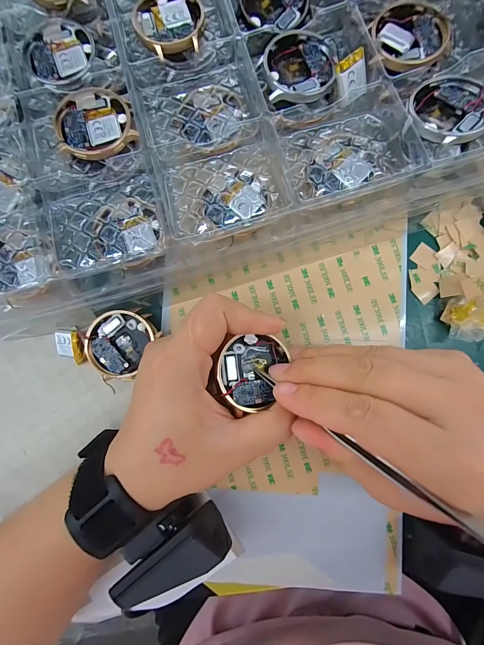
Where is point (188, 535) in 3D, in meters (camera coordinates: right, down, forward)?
(-0.029, 0.115, 0.171)

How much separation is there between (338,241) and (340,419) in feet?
0.445

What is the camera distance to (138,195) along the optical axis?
0.617ft

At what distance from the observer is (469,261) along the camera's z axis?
21.9 cm

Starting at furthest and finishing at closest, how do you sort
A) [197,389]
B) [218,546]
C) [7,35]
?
[7,35]
[218,546]
[197,389]

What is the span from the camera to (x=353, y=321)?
220mm

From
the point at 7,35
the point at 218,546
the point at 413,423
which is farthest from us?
the point at 7,35

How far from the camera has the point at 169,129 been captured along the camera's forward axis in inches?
7.64

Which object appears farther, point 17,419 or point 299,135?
point 17,419

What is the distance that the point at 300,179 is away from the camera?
18.1 centimetres

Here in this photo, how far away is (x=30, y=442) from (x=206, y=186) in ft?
0.683

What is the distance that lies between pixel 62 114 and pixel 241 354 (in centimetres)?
18.0

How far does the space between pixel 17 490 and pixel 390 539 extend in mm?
253

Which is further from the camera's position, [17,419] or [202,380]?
[17,419]

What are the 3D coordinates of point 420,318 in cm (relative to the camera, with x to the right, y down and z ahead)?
(12.4, -0.3, 22.1)

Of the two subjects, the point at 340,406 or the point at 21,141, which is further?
the point at 21,141

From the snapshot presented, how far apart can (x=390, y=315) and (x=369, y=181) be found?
0.091 metres

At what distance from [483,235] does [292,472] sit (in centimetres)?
21.1

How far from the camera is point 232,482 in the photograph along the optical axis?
21.6cm

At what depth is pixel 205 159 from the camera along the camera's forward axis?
0.627ft

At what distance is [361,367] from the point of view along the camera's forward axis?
14.2cm

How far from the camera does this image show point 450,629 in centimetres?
29.4

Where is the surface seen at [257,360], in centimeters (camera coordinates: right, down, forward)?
(0.9, 2.2, 18.0)
